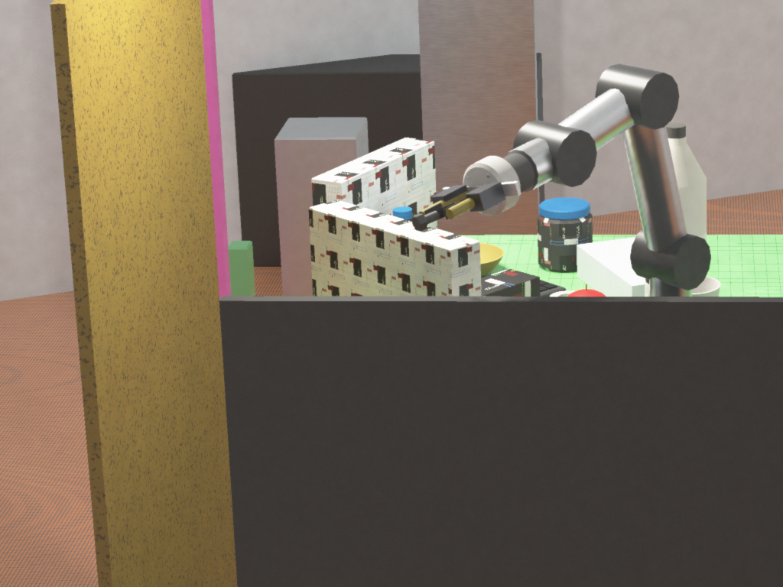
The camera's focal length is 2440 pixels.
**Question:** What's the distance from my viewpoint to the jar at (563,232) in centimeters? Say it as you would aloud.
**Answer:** Three hundred eighty-one centimetres.

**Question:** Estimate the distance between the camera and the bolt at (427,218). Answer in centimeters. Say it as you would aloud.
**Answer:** Two hundred ninety-six centimetres.

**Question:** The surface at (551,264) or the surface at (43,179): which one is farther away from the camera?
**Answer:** The surface at (43,179).

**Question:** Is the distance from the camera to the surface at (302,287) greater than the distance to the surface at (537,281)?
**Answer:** Yes.

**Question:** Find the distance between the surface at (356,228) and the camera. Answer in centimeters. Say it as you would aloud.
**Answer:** Three hundred forty-one centimetres.

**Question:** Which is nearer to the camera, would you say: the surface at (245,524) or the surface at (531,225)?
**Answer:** The surface at (245,524).

